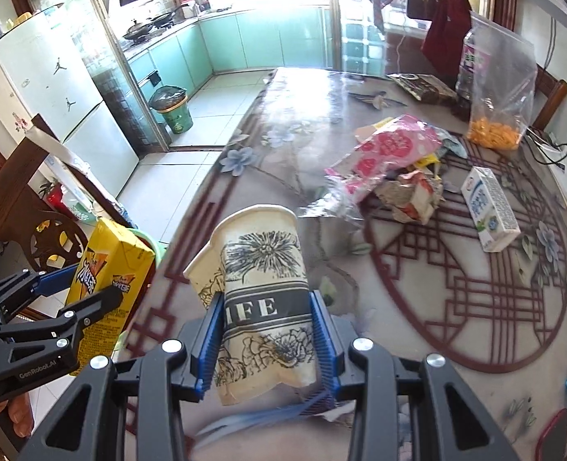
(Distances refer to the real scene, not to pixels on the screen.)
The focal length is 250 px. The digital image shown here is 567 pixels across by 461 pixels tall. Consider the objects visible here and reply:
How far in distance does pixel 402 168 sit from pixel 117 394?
33.8 centimetres

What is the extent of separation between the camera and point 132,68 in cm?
134.0

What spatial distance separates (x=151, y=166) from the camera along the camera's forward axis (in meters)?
1.623

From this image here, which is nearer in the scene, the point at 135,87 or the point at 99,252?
the point at 99,252

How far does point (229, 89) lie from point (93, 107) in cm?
136.1

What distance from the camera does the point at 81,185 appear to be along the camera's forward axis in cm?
46.8

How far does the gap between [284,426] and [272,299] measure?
18.7cm

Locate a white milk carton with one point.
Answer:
(490, 207)

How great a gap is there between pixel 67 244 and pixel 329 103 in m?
0.699

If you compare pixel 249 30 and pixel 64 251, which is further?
pixel 249 30

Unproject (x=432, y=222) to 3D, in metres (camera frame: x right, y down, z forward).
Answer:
(0.200, -0.011, 0.295)

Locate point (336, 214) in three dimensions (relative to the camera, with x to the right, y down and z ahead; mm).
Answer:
(62, -19, 289)

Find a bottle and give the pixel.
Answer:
[472, 64]

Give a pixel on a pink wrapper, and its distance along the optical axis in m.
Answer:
(388, 154), 0.295 m

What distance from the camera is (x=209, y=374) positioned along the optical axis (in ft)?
0.247

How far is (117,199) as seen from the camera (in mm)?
1487

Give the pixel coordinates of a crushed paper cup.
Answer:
(261, 289)

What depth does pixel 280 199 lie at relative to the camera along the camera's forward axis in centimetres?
33.9

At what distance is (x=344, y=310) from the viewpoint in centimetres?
25.1

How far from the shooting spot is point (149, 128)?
154.0cm

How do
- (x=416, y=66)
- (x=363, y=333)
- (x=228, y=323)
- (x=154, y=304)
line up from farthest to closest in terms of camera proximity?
(x=416, y=66) > (x=154, y=304) > (x=363, y=333) > (x=228, y=323)
